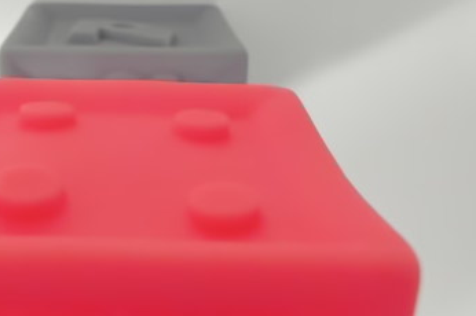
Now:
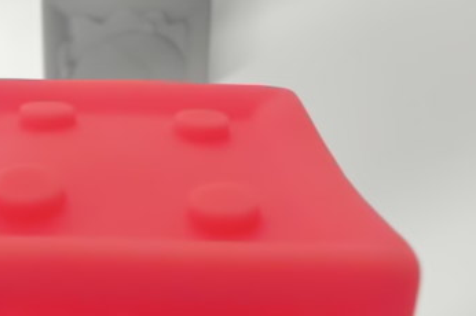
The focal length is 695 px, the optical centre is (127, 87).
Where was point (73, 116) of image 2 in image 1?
moved
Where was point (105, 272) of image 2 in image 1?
moved
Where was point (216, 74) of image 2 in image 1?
hidden
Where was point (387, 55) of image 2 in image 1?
[471, 115]
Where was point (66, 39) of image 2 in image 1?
hidden
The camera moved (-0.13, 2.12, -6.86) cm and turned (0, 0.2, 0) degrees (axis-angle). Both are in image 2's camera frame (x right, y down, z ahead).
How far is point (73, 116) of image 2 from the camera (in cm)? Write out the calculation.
In image 1: it moved, so can't triangulate
Estimated depth ≈ 9.2 cm
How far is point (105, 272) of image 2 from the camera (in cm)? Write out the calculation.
In image 1: it moved, so can't triangulate
Estimated depth ≈ 6.5 cm
